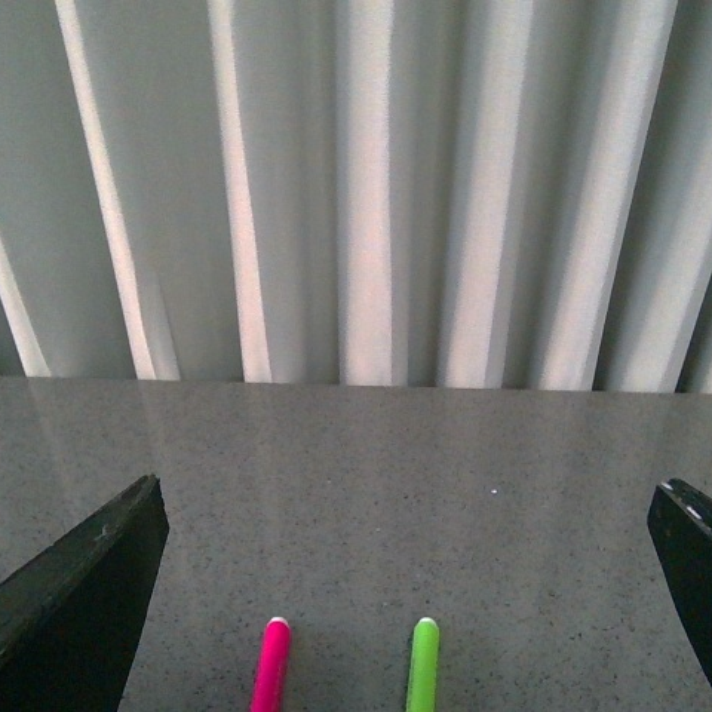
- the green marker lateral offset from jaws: 36 millimeters to the right.
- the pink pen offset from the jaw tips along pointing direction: 134 millimeters.
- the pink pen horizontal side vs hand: Left.
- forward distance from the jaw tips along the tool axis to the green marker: 135 millimeters.
